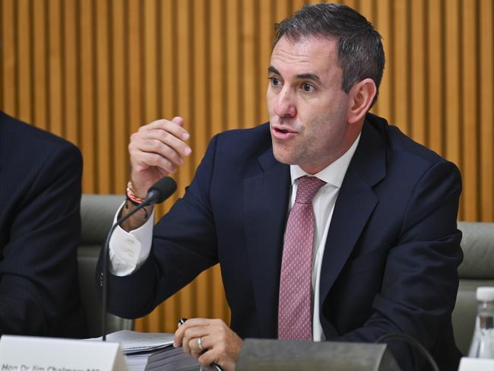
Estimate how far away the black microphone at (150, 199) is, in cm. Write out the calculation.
Edges: (175, 181), (102, 339)
True size across the line of sight: about 30.5 cm
Size in the image = sqrt((175 - 102)^2 + (339 - 181)^2) = 174 px
Focal length: about 3350 px
Depth = focal length * true size / size in the image = 3350 * 30.5 / 174 = 587.2 cm
